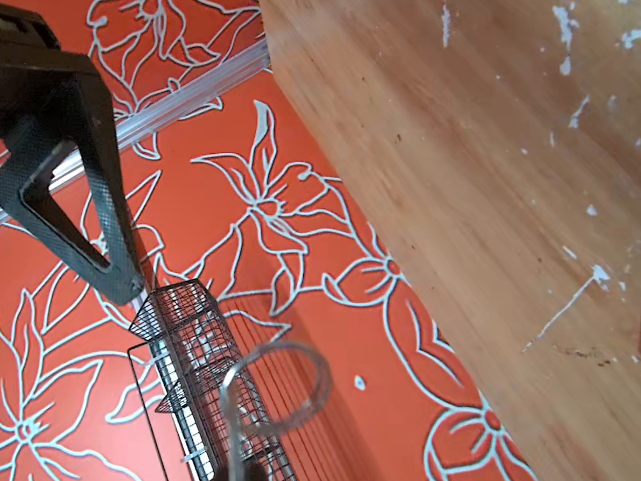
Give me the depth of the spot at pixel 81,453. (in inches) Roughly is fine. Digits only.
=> 25
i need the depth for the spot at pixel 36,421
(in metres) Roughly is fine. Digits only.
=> 0.64
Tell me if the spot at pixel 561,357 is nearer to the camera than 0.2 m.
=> nope
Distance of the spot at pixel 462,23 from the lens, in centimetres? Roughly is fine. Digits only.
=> 29
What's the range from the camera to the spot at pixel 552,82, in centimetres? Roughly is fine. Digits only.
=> 26
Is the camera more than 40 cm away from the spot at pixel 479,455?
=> yep
